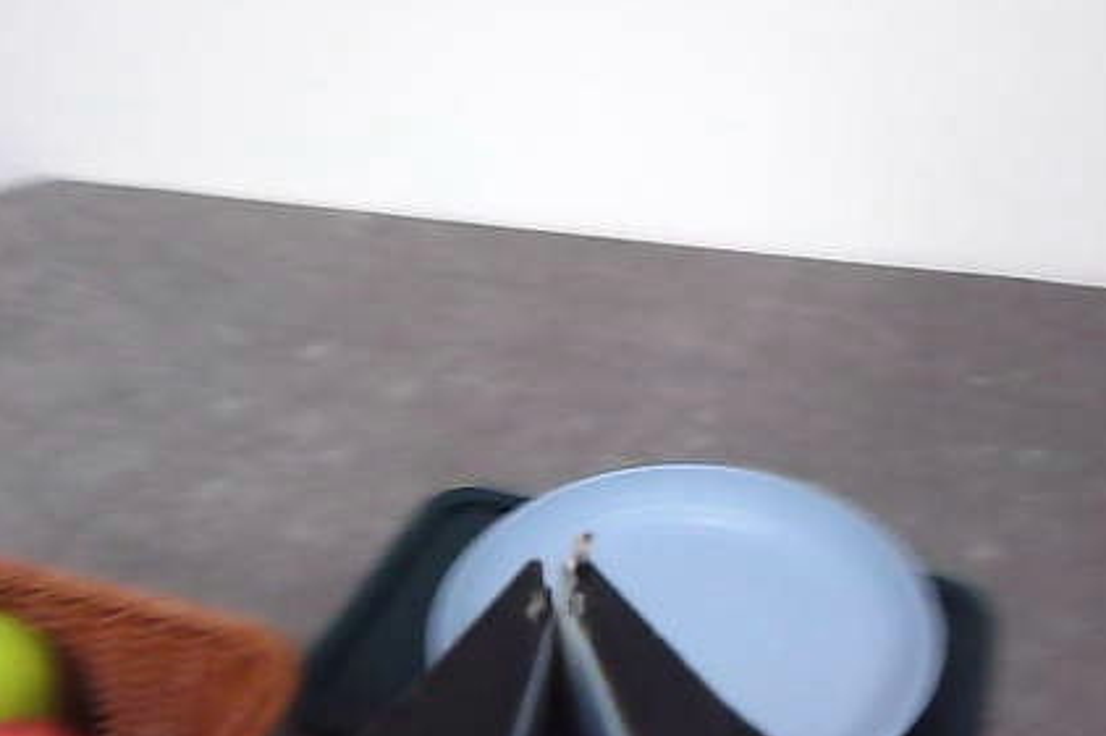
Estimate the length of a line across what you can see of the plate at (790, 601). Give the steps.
True span ~ 20.0 cm
Edges: (487, 531), (938, 670)
Apparent span = sqrt((938 - 487)**2 + (670 - 531)**2) = 472 px
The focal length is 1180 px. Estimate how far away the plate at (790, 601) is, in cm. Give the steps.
Distance = focal length * true span / apparent span = 1180 * 20.0 / 472 = 50.0 cm
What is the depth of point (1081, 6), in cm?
66.4
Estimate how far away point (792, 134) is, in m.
0.77
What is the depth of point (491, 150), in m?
0.87
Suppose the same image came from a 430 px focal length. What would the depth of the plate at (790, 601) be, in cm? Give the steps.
Distance = focal length * true span / apparent span = 430 * 20.0 / 472 = 18.2 cm
